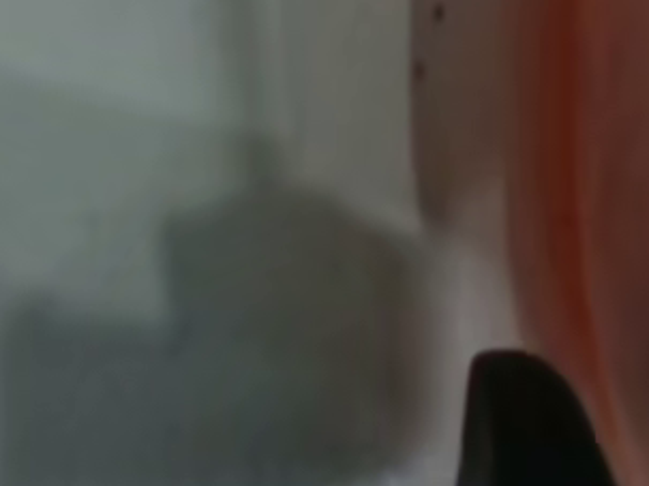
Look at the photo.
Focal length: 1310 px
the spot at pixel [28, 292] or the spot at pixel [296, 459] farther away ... spot at pixel [296, 459]
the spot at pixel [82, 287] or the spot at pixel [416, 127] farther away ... spot at pixel [416, 127]
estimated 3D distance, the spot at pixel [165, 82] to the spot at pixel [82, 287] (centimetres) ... 1.8
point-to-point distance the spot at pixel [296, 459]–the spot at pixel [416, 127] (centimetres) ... 3.4
